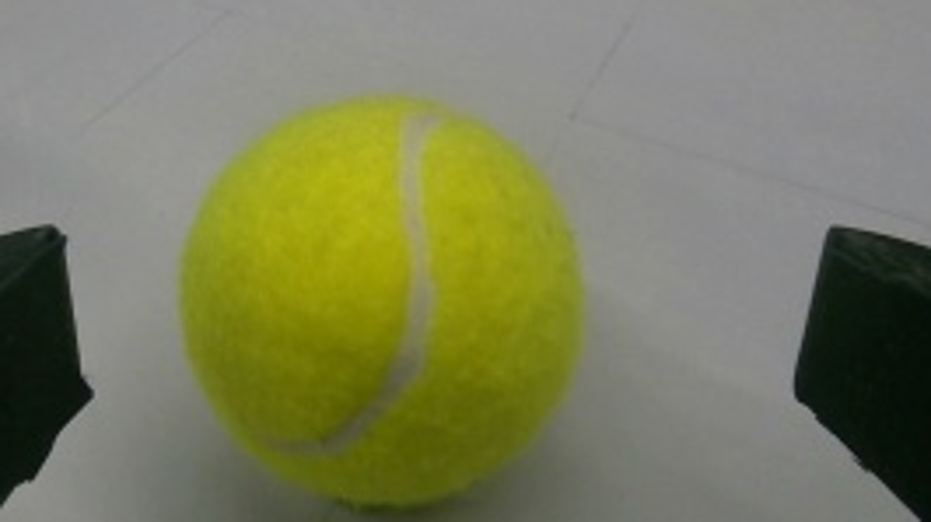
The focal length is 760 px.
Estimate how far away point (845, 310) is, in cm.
8.5
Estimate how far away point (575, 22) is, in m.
0.247
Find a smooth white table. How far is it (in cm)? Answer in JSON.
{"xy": [771, 78], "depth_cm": 22.5}
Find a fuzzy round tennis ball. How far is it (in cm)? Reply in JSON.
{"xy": [383, 299], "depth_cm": 9.8}
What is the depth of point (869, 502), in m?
0.139
